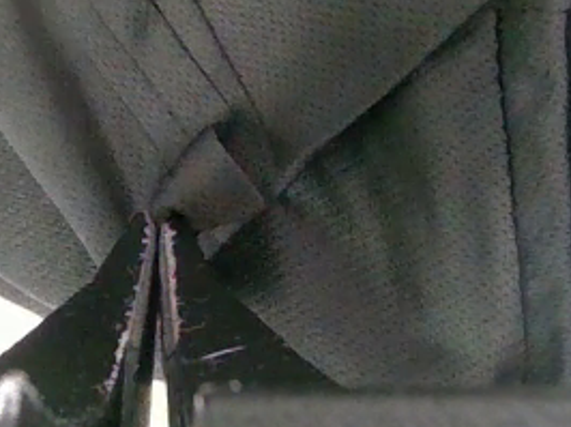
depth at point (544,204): 0.140 m
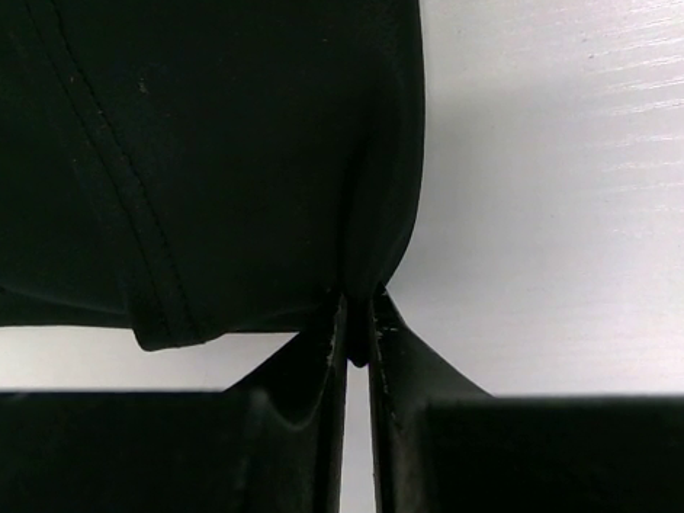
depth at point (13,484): 0.033 m
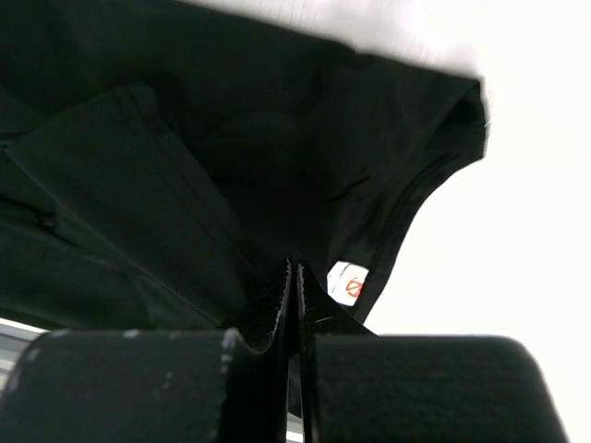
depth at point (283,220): 0.209 m
